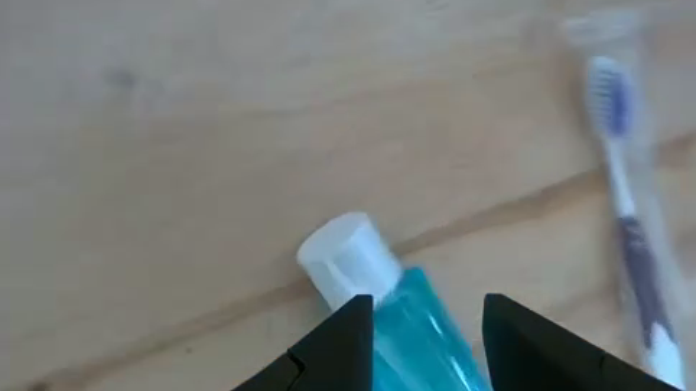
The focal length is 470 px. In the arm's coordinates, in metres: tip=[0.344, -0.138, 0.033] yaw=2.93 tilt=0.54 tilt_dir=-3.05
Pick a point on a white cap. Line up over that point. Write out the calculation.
White cap: at (350, 260)
Going straight down, the gripper lands at: (377, 283)
Gap right in the image ≈ -0.008 m
Gap up in the image ≈ 0.007 m
Image right, in the arm's axes = (cos(yaw), sin(yaw)) = (cos(2.93), sin(2.93)) = (-0.978, 0.210)
Image up, in the arm's axes = (-sin(yaw), cos(yaw)) = (-0.210, -0.978)
Move = gap right × image right + gap up × image up = -0.008 × (-0.978, 0.210) + 0.007 × (-0.210, -0.978) = (0.006, -0.009) m
Target = tip + move = (0.344, -0.138) + (0.006, -0.009) = (0.350, -0.147) m
Distance to move = √(0.006² + (-0.009)²) = 0.011 m
Lined up to begin with (within 0.02 m)? 0.011 < 0.02, so yes
